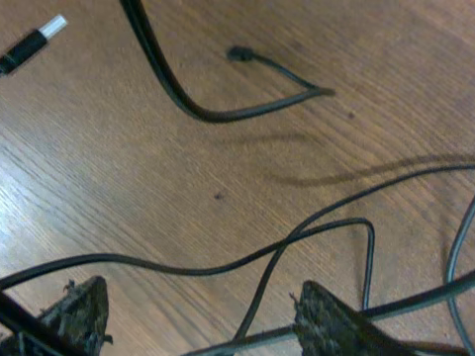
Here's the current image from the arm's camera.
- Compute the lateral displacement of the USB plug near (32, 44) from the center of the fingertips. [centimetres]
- left by 14.1 centimeters
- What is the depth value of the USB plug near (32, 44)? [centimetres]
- 25.5 centimeters
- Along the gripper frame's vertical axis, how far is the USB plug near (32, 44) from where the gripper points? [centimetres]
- up by 6.2 centimeters
